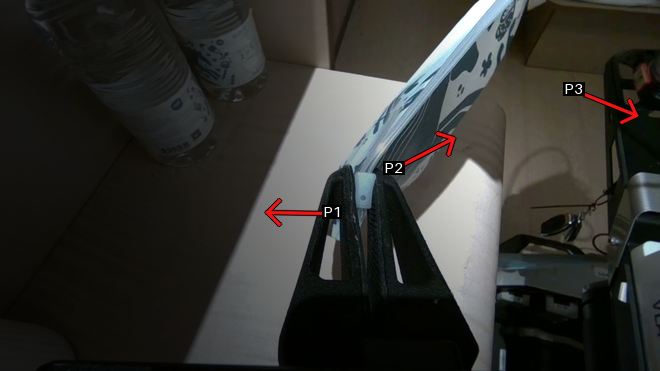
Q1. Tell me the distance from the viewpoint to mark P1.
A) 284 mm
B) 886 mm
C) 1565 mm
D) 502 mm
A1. A

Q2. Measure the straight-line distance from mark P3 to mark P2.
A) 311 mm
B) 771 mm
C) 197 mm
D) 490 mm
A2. A

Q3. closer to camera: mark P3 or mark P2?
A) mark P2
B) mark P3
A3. A

